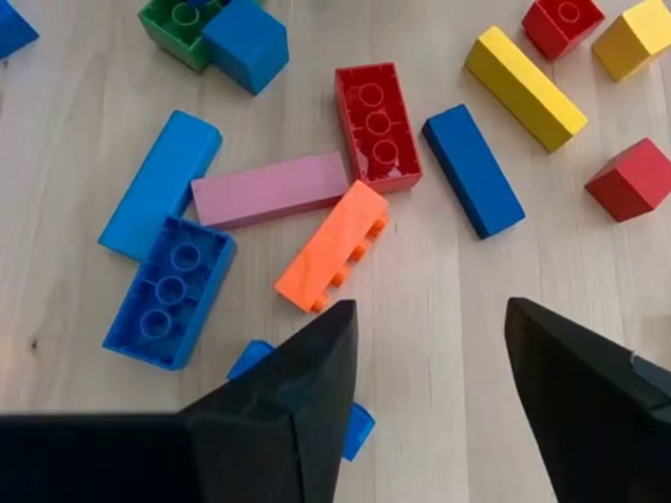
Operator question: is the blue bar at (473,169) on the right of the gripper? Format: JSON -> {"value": true}
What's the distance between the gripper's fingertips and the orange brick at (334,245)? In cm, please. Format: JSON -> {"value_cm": 10.4}
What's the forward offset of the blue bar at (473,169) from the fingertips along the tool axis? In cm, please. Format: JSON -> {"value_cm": 14.7}
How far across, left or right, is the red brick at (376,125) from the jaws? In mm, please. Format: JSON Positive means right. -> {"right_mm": -15}
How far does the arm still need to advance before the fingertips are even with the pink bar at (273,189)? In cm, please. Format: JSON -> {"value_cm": 12.5}
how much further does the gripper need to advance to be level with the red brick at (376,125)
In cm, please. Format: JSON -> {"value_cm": 14.8}
